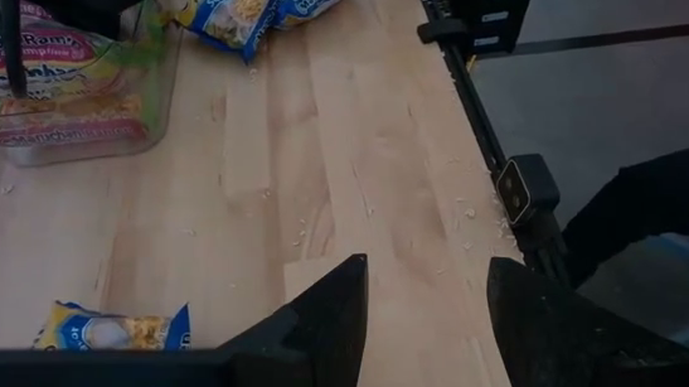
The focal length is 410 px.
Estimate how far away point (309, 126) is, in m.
0.412
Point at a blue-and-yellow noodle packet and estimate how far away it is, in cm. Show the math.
Location: (79, 328)
Edges: (44, 325), (189, 325)
Size in pixels = 189 - 44 = 145 px
True size ≈ 9.5 cm
Depth = focal length * true size / size in pixels = 410 * 9.5 / 145 = 26.9 cm
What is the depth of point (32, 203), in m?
0.361
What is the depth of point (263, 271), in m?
0.331
